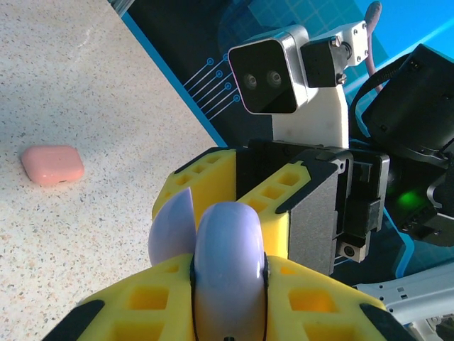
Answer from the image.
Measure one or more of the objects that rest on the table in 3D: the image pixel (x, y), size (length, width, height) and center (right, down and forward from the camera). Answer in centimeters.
pink earbud case: [44, 165], [5.4, 4.1, 2.2], [-19.3, -0.3, 30.4] cm

